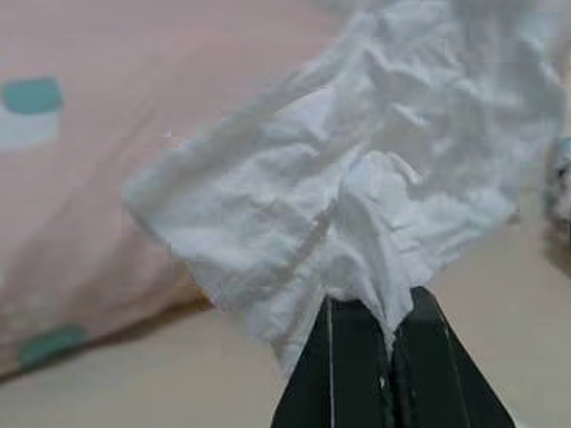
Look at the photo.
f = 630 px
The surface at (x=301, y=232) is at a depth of 11 centimeters.
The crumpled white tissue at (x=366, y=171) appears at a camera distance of 11 centimeters.
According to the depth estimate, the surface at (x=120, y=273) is 28 centimeters from the camera.
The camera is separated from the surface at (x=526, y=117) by 11 centimeters.
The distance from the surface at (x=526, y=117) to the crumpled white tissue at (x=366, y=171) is 3 centimeters.
